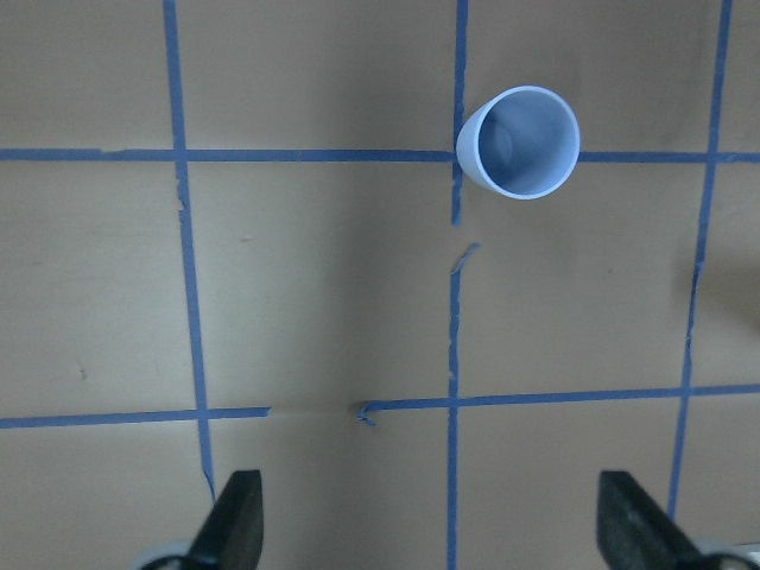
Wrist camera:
How far am I from the cup at (518, 145), measured at the fingertips? Tell me briefly. The separation between the fingertips and the cup at (518, 145) measures 38.8 centimetres.
